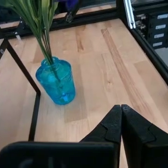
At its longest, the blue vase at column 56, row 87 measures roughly 0.107 metres.
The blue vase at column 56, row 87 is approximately 0.068 metres in width.
